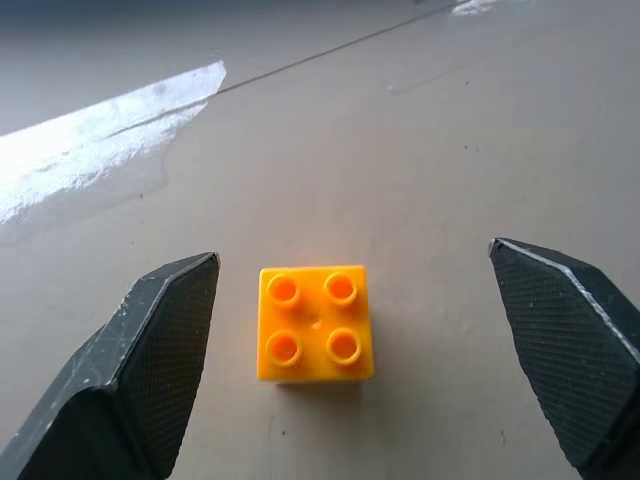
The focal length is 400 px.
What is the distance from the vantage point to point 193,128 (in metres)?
0.19

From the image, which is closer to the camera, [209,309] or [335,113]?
[209,309]

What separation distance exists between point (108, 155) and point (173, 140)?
0.102ft

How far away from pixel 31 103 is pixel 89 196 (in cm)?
7.3

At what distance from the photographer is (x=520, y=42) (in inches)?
8.25

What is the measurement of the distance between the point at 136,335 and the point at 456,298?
4.66 inches

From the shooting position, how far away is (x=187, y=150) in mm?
185

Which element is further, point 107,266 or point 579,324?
point 107,266

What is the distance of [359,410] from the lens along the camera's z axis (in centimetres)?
13.1

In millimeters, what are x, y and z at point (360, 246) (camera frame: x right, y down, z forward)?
(16, 2, 160)

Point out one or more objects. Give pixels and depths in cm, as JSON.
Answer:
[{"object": "yellow cube", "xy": [315, 321], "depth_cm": 11.4}]

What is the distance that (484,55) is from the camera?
206 millimetres

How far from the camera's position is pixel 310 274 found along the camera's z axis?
11.9cm

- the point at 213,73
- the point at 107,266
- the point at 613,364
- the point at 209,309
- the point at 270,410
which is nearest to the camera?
the point at 613,364

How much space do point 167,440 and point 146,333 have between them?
0.02 meters

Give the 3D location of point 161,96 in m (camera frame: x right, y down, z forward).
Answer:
(-0.081, -0.075, 0.200)

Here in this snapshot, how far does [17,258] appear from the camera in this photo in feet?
0.53

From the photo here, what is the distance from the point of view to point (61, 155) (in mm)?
186
